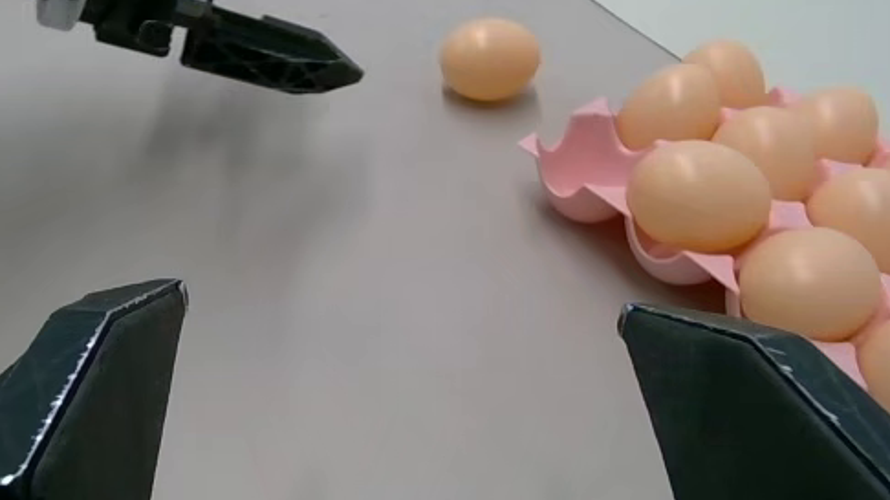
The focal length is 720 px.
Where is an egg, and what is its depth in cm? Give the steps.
Pixel: (489, 55)
Edge pixels: (440, 61), (541, 61)
Size in pixels = 541 − 440 = 101 px
Real size ≈ 4.8 cm
Distance from the camera = focal length × real size / size in pixels = 720 × 4.8 / 101 = 34.2 cm
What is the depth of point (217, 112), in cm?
33.6
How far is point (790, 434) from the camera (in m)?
0.069
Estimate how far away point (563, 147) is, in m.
0.305
